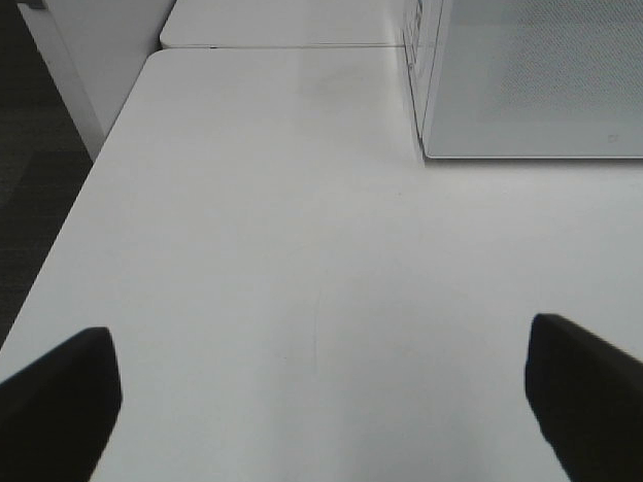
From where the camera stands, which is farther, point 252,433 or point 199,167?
point 199,167

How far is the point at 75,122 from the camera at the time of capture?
566 mm

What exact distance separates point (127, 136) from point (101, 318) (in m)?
0.24

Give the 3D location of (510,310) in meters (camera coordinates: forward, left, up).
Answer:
(0.418, -0.153, -0.056)

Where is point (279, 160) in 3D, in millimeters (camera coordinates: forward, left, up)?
(545, 45, 87)

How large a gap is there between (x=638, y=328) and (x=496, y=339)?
0.368 ft

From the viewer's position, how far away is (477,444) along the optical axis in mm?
350

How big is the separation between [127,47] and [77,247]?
290mm

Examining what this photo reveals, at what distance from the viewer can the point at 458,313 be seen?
0.42m

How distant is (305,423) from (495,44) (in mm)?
338

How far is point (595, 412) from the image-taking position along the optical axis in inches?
3.81

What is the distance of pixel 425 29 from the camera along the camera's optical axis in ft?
1.61

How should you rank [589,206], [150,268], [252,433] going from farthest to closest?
[589,206] > [150,268] > [252,433]

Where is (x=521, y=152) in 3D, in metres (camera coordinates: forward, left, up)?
(0.516, -0.203, 0.089)

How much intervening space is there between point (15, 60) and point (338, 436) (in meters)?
2.31

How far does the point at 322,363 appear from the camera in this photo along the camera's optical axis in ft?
1.28

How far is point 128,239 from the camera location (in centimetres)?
47.5

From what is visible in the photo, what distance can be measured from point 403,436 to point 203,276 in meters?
0.21

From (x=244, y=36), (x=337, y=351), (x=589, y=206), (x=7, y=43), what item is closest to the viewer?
(x=337, y=351)

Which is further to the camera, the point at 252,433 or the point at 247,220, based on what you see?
the point at 247,220

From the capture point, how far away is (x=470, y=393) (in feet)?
1.22

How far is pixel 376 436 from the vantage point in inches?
13.94

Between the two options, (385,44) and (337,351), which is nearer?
(337,351)
